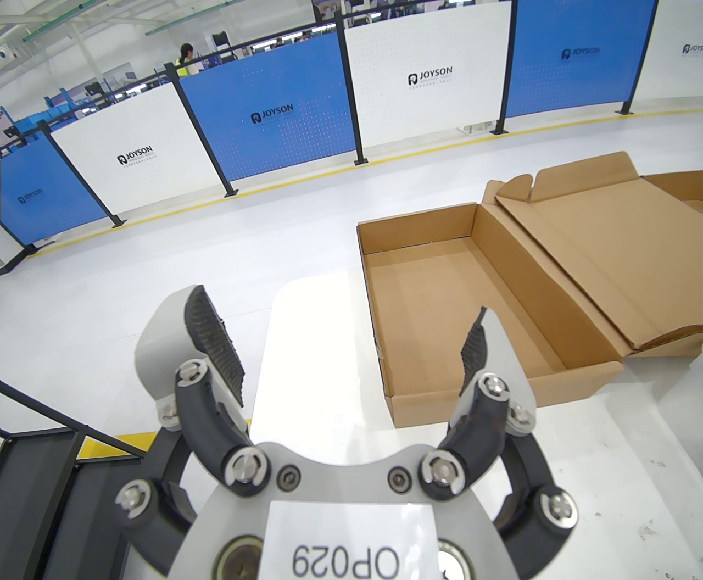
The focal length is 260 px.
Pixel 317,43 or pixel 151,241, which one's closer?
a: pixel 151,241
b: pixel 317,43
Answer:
b
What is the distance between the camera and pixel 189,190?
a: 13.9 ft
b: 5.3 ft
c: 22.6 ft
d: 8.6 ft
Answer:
d
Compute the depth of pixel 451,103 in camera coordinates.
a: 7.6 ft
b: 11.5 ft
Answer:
a
